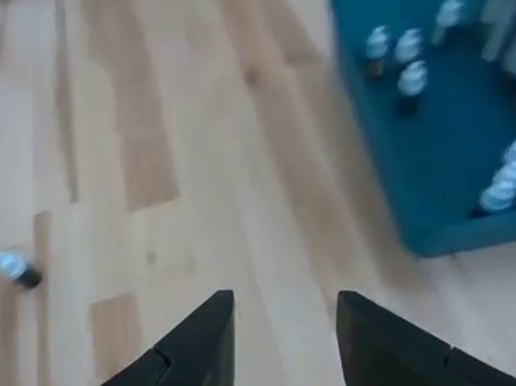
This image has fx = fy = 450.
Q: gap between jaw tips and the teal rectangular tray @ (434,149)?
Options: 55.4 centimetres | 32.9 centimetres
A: 32.9 centimetres
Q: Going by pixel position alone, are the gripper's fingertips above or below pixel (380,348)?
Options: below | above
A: above
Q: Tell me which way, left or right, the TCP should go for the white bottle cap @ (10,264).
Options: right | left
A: left
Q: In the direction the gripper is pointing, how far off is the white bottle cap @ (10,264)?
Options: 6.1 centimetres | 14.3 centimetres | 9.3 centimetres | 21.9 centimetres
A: 21.9 centimetres
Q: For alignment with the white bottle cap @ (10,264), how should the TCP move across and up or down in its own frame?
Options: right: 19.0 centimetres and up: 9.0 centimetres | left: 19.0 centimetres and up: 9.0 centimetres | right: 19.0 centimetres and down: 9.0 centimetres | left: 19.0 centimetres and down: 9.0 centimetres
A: left: 19.0 centimetres and down: 9.0 centimetres
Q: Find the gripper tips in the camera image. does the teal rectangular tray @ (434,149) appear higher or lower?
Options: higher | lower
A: higher
